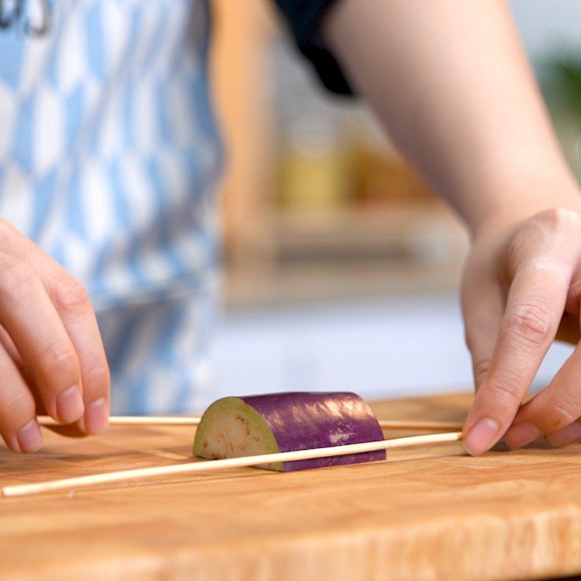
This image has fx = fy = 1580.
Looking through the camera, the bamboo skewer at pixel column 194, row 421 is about 61.7 centimetres away.
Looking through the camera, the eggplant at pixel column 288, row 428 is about 56.5 centimetres away.
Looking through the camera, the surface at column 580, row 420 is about 60.6 centimetres away.
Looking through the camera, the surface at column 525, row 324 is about 59.2 centimetres away.
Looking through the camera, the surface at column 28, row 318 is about 53.7 centimetres away.
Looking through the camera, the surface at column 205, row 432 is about 58.3 centimetres away.
